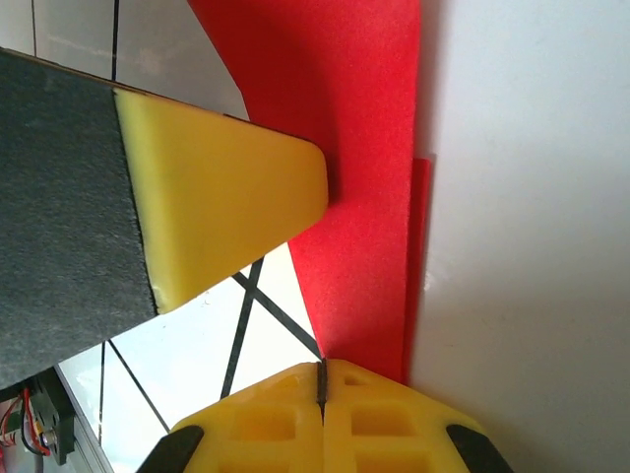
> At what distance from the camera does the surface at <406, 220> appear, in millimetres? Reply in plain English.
The camera's distance to the surface at <406, 220> comes out to 74mm.
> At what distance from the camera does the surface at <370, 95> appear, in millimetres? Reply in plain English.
The camera's distance to the surface at <370, 95> comes out to 75mm.
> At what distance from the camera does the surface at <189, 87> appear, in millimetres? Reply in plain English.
The camera's distance to the surface at <189, 87> comes out to 118mm.
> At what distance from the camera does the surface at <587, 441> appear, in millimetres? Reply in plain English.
The camera's distance to the surface at <587, 441> comes out to 61mm.
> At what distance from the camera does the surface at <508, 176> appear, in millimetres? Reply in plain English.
The camera's distance to the surface at <508, 176> comes out to 63mm.
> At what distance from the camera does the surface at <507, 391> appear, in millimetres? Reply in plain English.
The camera's distance to the surface at <507, 391> comes out to 68mm.
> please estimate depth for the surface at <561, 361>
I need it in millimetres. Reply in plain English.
From the lens, the surface at <561, 361> is about 62mm away.
